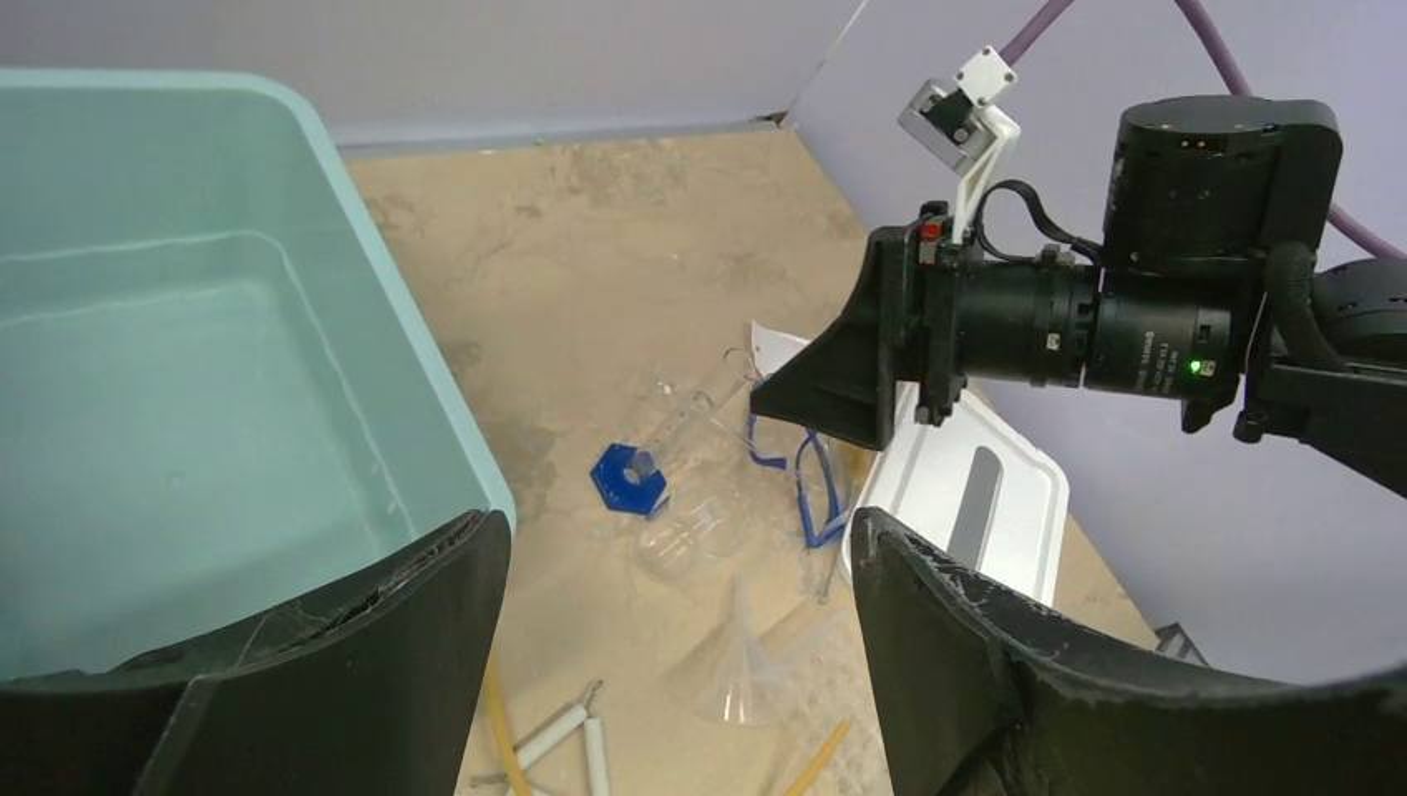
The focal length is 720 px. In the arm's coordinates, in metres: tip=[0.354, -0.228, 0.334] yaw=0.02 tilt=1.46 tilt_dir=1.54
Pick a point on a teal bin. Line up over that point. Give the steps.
Teal bin: at (241, 438)
Where the gripper would land: (433, 759)
Gap right in the picture ≈ -0.143 m
Gap up in the picture ≈ 0.157 m
Picture right, in the arm's axes = (cos(yaw), sin(yaw)) = (cos(0.02), sin(0.02)) = (1.000, 0.020)
Picture up, in the arm's axes = (-sin(yaw), cos(yaw)) = (-0.020, 1.000)
Move = gap right * picture right + gap up * picture up = -0.143 * (1.000, 0.020) + 0.157 * (-0.020, 1.000) = (-0.146, 0.154) m
Target = tip + move = (0.354, -0.228) + (-0.146, 0.154) = (0.208, -0.074) m
Length of the move = sqrt((-0.146)^2 + 0.154^2) = 0.212 m
Lined up already (within 0.02 m)? 0.212 >= 0.02, so no
